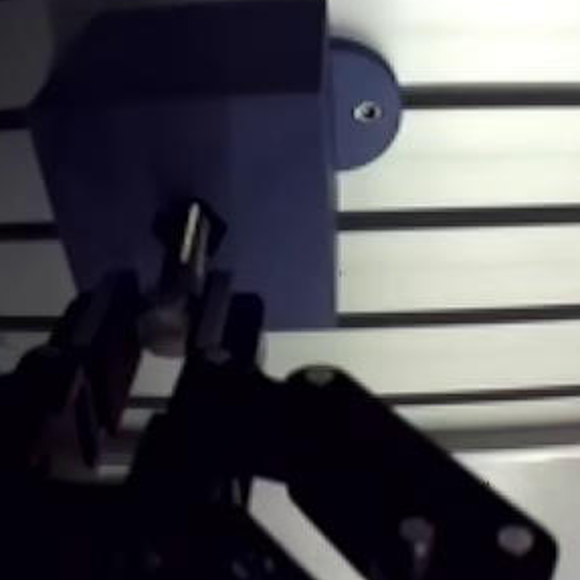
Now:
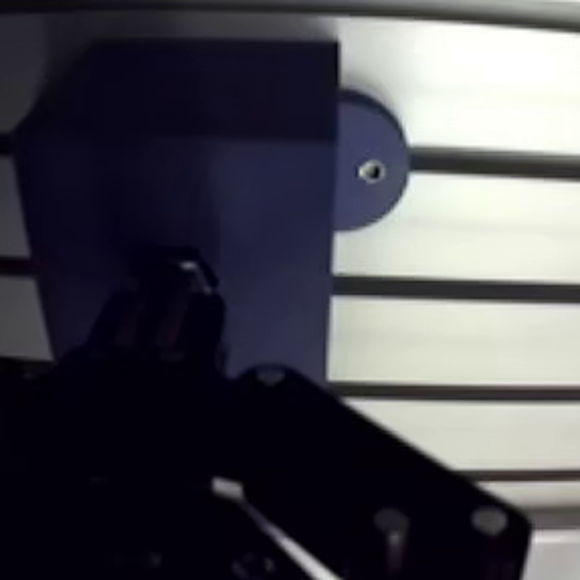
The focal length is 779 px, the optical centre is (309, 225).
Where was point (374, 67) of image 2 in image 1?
[362, 15]
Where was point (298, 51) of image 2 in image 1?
[287, 6]
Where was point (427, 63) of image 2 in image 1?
[412, 7]
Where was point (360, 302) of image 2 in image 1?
[365, 235]
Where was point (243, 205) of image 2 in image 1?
[243, 155]
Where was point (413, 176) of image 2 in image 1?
[406, 114]
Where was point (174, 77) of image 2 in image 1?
[173, 43]
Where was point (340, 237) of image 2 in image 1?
[341, 176]
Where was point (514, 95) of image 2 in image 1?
[496, 31]
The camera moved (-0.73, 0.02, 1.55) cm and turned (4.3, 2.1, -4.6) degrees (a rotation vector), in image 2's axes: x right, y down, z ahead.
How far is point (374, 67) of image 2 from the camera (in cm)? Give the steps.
In image 1: (362, 15)
Lens distortion: too large to triangulate
Estimated depth ≈ 22.8 cm
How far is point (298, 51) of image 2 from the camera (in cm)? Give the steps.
In image 1: (287, 6)
Lens distortion: too large to triangulate
Estimated depth ≈ 21.5 cm
